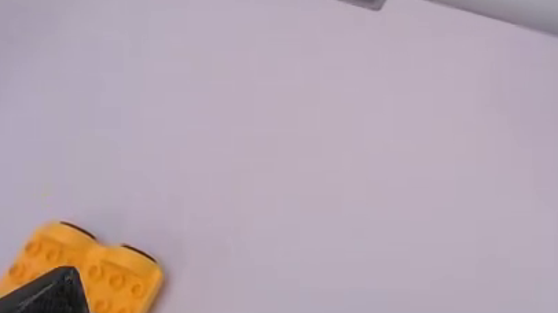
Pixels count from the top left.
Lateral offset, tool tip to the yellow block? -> left 141 mm
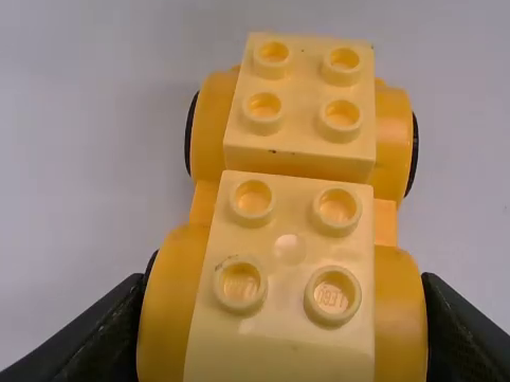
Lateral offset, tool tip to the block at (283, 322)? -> right 1 mm
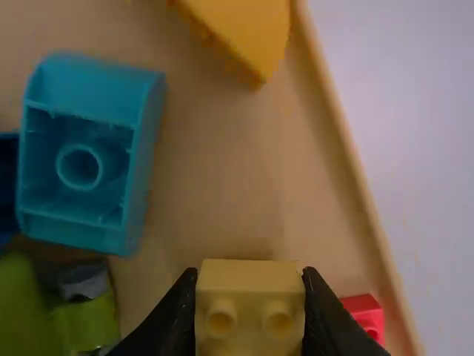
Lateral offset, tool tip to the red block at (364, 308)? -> right 46 mm
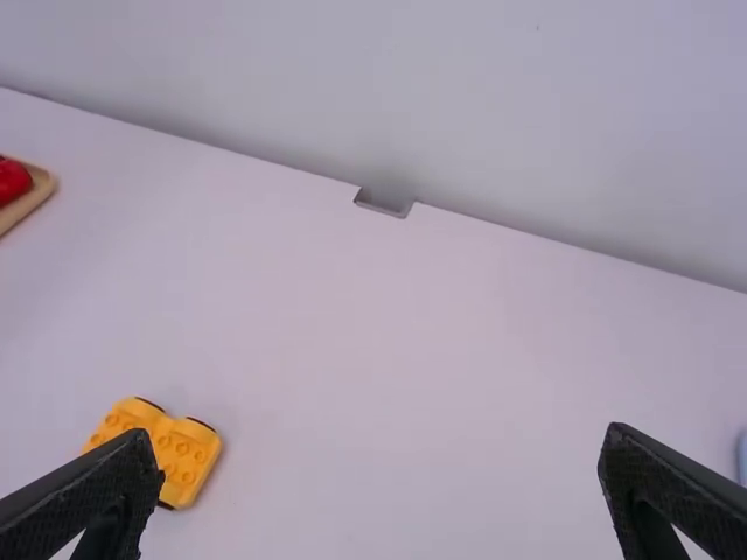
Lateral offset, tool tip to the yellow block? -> left 141 mm
